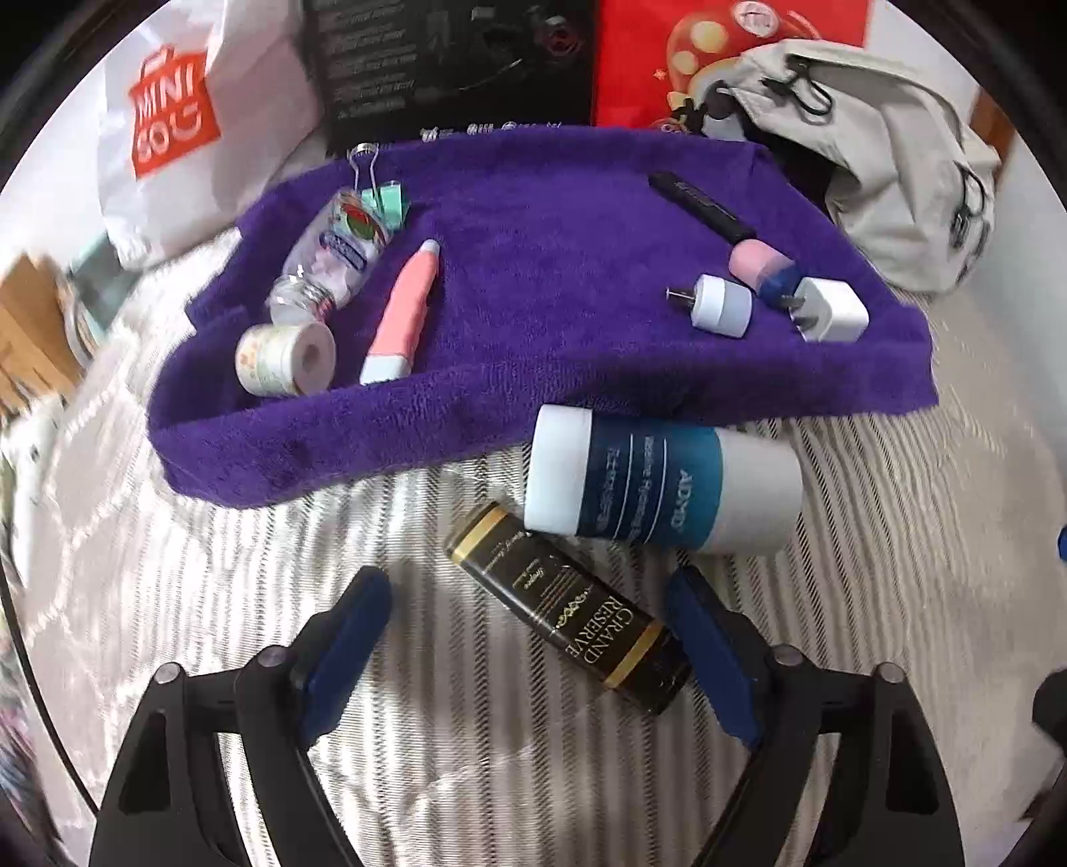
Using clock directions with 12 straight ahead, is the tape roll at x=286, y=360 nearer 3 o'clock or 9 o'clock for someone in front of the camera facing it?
3 o'clock
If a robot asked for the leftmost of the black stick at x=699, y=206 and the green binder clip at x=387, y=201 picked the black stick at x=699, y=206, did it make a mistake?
yes
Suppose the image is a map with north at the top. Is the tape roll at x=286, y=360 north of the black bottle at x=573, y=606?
yes
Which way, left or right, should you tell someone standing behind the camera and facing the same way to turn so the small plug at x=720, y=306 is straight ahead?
right
